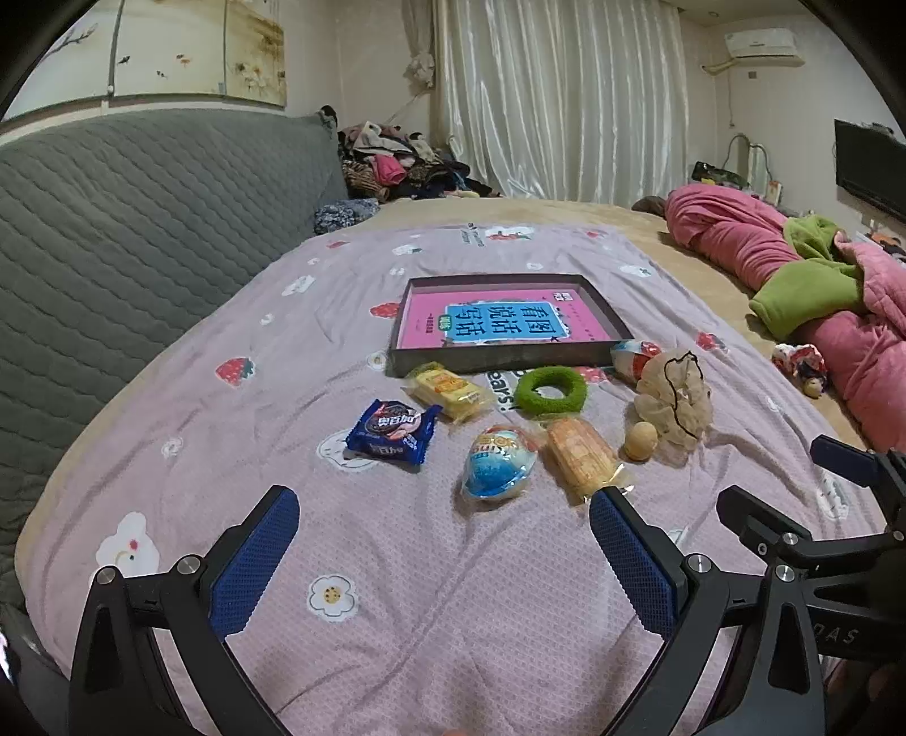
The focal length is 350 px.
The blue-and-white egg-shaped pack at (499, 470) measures five centimetres across.
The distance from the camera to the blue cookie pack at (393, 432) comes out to thirty centimetres.
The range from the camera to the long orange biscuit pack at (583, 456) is twenty-five centimetres.
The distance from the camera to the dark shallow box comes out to forty-one centimetres.
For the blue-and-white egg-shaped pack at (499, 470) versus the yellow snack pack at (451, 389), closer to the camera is the blue-and-white egg-shaped pack.
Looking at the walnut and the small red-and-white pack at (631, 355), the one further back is the small red-and-white pack.
